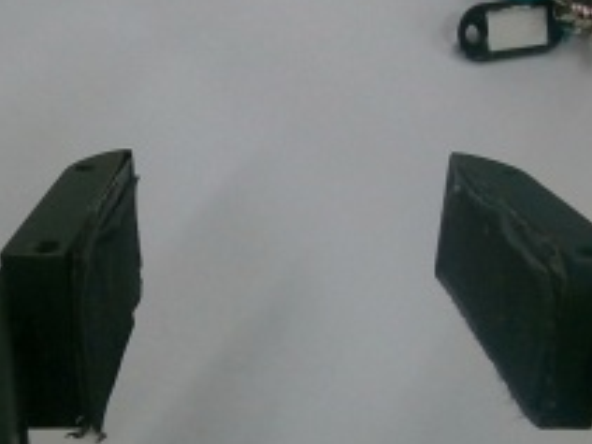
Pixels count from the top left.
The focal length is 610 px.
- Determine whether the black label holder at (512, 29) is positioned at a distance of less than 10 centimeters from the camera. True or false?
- false
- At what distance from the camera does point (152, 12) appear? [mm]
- About 216 millimeters.
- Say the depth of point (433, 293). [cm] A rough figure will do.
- About 19 centimeters from the camera.
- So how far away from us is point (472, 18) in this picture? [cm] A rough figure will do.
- Somewhere near 23 centimeters.
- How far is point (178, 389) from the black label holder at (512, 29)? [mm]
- Roughly 180 millimeters.
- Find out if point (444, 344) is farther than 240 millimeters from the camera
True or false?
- false
